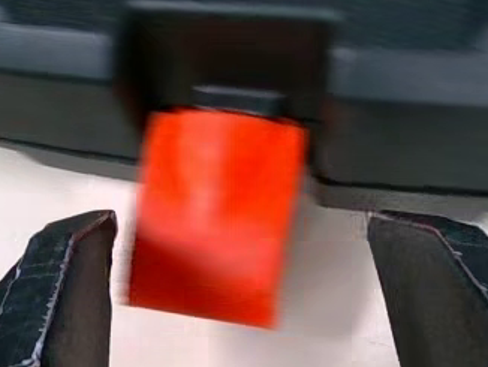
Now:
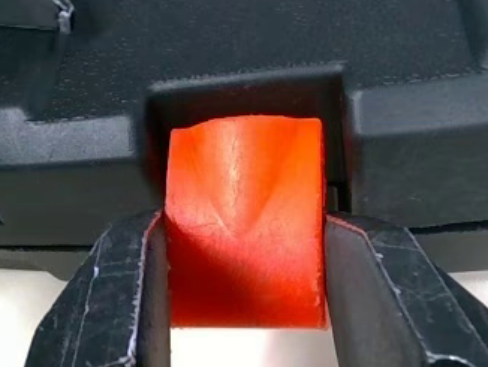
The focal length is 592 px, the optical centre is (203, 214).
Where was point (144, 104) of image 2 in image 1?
[123, 21]
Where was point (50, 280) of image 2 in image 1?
[24, 161]
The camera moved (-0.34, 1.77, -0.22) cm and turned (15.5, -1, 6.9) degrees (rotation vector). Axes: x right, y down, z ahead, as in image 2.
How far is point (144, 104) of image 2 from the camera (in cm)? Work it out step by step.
Match in image 1: (123, 21)
Lens distortion: small
Corrected for the turn = (123, 21) rotated by (-15.5, 1, -6.9) degrees = (125, 197)
Disparity in y = 197 - 104 = 93 px
Pixels from centre = 197 - 214 = -17 px
Depth = (focal length × move down - pixels from centre × move ahead) / disparity = (592 × 1.77 - (-17) × (-0.22)) / 93 = (1047.84 - 3.74) / 93 = 1044.1 / 93 = 11.2 cm
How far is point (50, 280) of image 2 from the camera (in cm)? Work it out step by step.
Match in image 1: (24, 161)
Lens distortion: small
Corrected for the turn = (24, 161) rotated by (-15.5, 1, -6.9) degrees = (37, 344)
Disparity in y = 344 - 280 = 64 px
Pixels from centre = 344 - 214 = 130 px
Depth = (focal length × move down - pixels from centre × move ahead) / disparity = (592 × 1.77 - 130 × (-0.22)) / 64 = (1047.84 - (-28.6)) / 64 = 1076.44 / 64 = 16.8 cm
